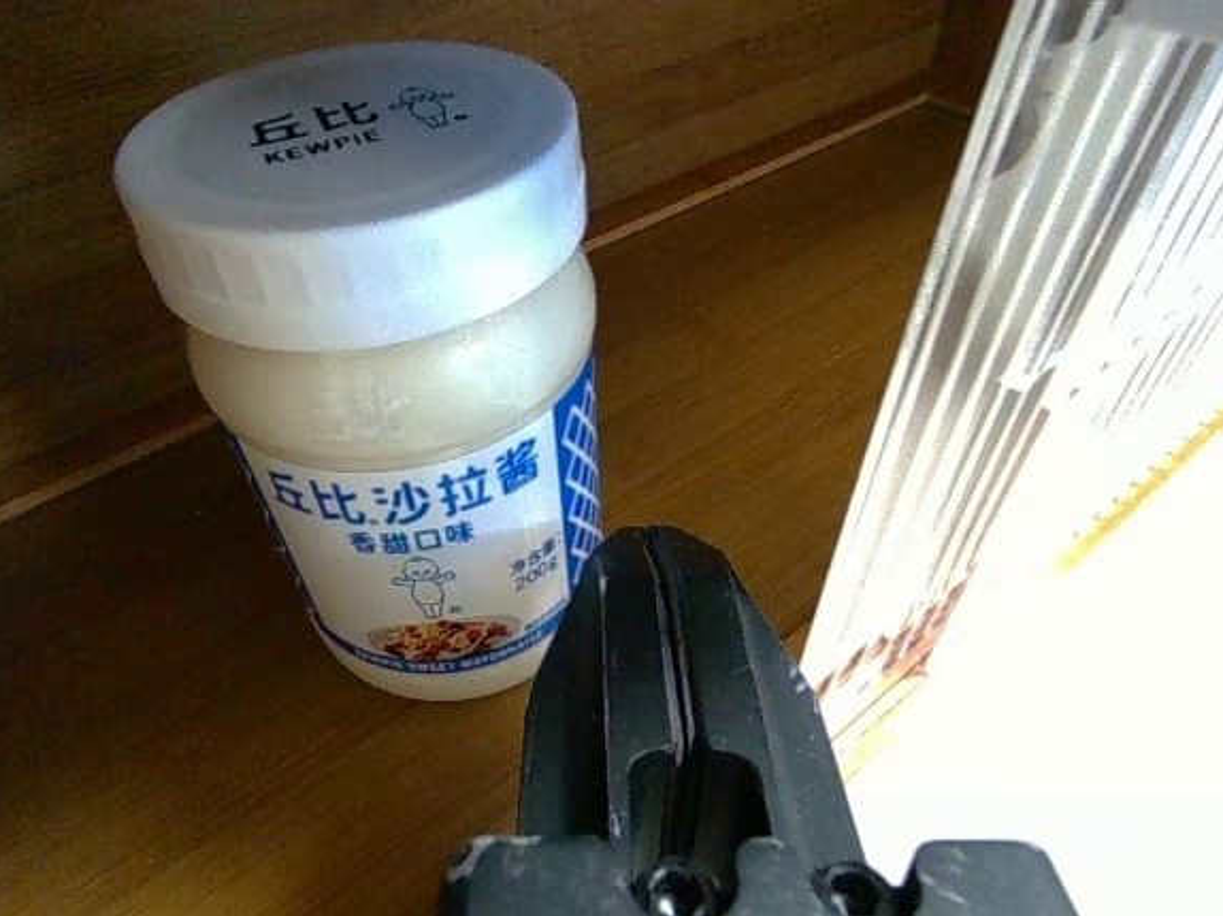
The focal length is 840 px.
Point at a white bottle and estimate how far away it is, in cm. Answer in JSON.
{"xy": [363, 214], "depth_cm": 9.0}
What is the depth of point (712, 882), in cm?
6.1
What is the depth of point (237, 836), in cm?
14.6
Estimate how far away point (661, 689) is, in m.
0.076
